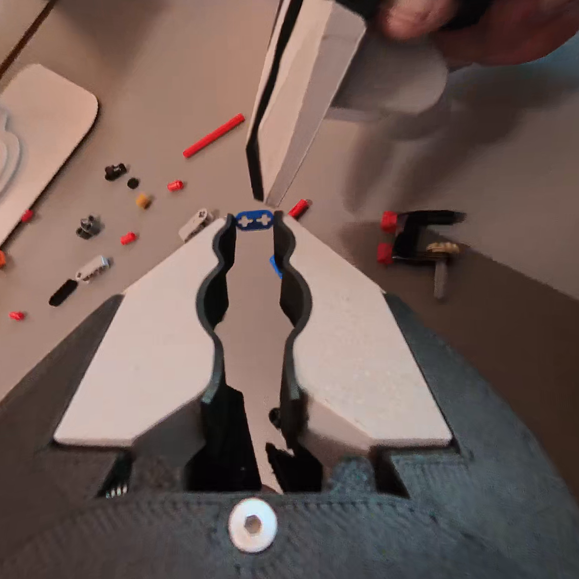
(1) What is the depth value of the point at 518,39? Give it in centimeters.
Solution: Looks like 14.2 cm.
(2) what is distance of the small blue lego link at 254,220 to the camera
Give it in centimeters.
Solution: Maybe 14.9 cm.
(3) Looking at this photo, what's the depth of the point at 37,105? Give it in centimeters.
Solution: I'd estimate 33.1 cm.
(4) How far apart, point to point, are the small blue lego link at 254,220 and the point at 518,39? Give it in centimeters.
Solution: About 11.7 cm, straight-line.
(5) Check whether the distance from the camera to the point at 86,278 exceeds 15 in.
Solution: no
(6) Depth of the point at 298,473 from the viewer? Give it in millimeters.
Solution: Roughly 175 mm.
